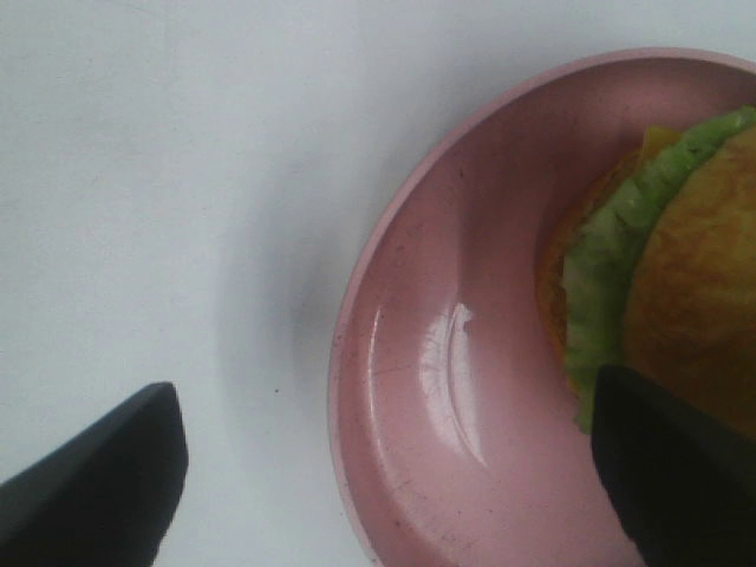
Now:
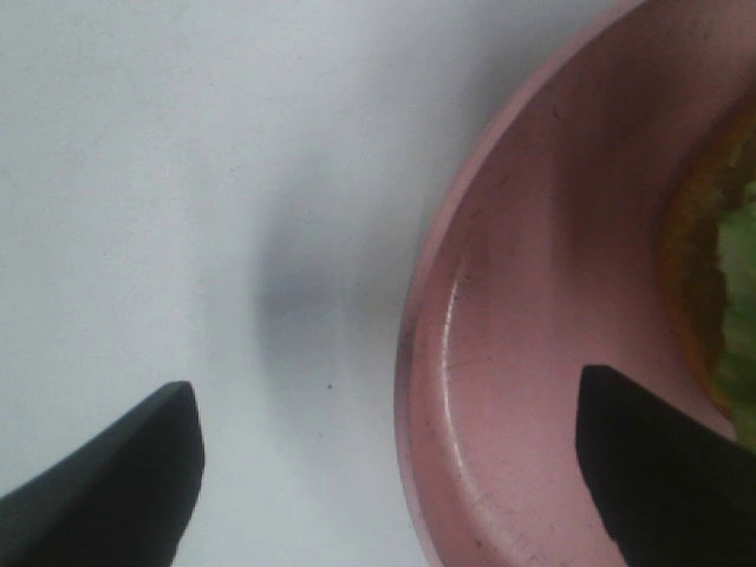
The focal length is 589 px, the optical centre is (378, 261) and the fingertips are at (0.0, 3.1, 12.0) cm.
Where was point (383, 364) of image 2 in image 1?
[321, 371]
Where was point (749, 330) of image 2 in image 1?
[580, 329]
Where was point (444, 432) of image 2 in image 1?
[370, 428]
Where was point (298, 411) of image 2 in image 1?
[249, 412]
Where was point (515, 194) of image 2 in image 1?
[428, 234]
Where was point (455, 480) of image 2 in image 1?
[378, 469]
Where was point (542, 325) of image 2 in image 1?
[451, 339]
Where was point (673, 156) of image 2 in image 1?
[551, 208]
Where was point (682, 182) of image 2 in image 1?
[555, 228]
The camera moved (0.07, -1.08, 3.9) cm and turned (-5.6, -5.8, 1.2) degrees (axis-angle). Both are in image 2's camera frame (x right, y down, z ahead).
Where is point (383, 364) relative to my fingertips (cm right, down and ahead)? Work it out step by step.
In image 1: (321, 371)
Lens distortion: small
Corrected for the turn = (321, 371) rotated by (5.6, 5.8, -1.2) degrees = (383, 312)
Shift in y = 312 − 364 = -52 px
Pixels from centre = 312 − 261 = 51 px
Depth = (focal length × move down − pixels from centre × move ahead) ÷ shift = (589 × (-1.08) − 51 × 3.9) ÷ (-52) = (-636.12 − 198.9) ÷ (-52) = -835.02 ÷ (-52) = 16.1 cm
Right of the camera = (x − centre x) × depth ÷ focal length = (383 − 378) × 16.1 ÷ 589 = 0.1 cm
Down from the camera = (y − centre y) × depth ÷ focal length = (364 − 261) × 16.1 ÷ 589 = 2.8 cm
From the fingertips = (right, down, depth) − fingertips = (0.1, 2.8, 16.1) − (0.0, 3.1, 12.0) = (0.1, -0.3, 4.1) cm
Between the fingers? no
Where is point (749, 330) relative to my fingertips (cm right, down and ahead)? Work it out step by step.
In image 1: (580, 329)
Lens distortion: small
Corrected for the turn = (580, 329) rotated by (5.6, 5.8, -1.2) degrees = (649, 268)
Shift in x = 649 − 749 = -100 px
Pixels from centre = 649 − 378 = 271 px
Depth = (focal length × move right − pixels from centre × move ahead) ÷ shift = (589 × 0.07 − 271 × 3.9) ÷ (-100) = (41.23 − 1056.9) ÷ (-100) = -1015.67 ÷ (-100) = 10.2 cm
Right of the camera = (x − centre x) × depth ÷ focal length = (749 − 378) × 10.2 ÷ 589 = 6.4 cm
Down from the camera = (y − centre y) × depth ÷ focal length = (330 − 261) × 10.2 ÷ 589 = 1.2 cm
From the fingertips = (right, down, depth) − fingertips = (6.4, 1.2, 10.2) − (0.0, 3.1, 12.0) = (6.4, -1.9, -1.8) cm
Between the fingers? no
